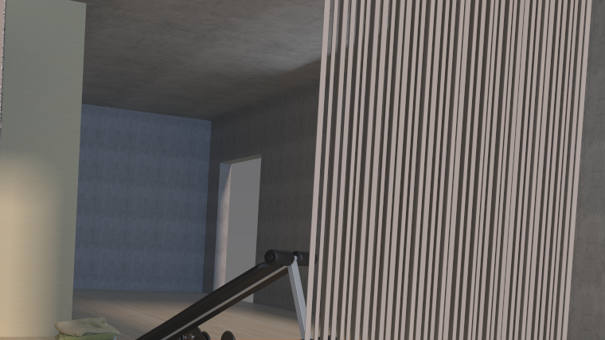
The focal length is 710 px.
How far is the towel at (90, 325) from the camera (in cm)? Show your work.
Opposite edges: (55, 328), (112, 326)
True span ≈ 38.4 cm
Apparent span = sqrt((112 - 55)^2 + (328 - 326)^2) = 57 px
Distance = focal length * true span / apparent span = 710 * 38.4 / 57 = 478.3 cm
